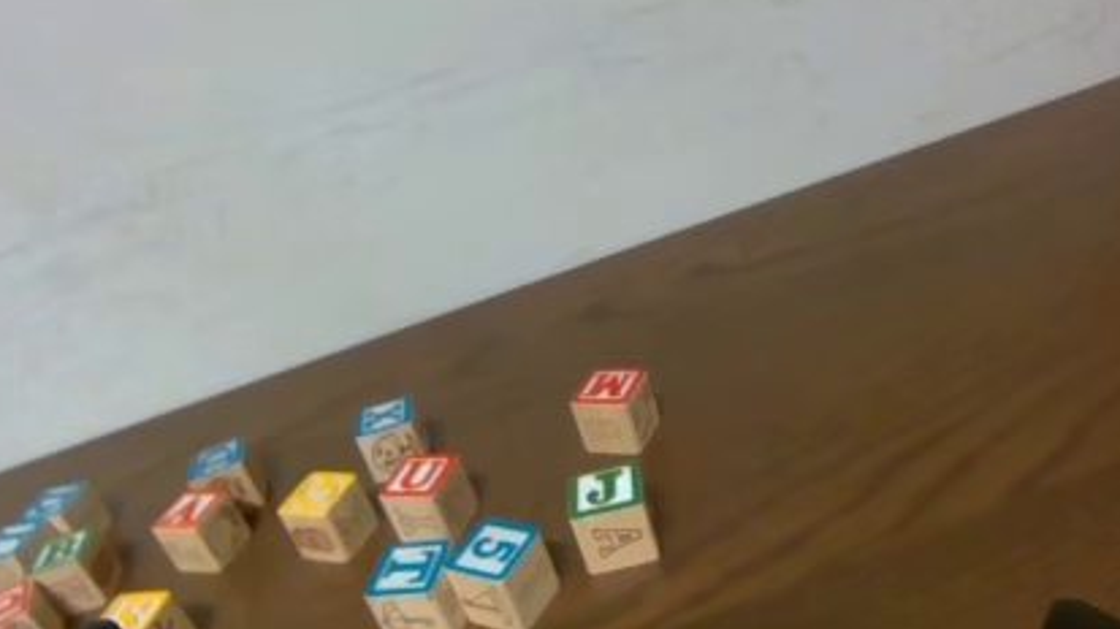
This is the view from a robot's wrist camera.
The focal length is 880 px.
A gripper closing on the block at (606, 494) needs an opening of about thirty millimetres.
Of the two, the block at (606, 494) and the cube at (616, 413), the one nearest the camera is the block.
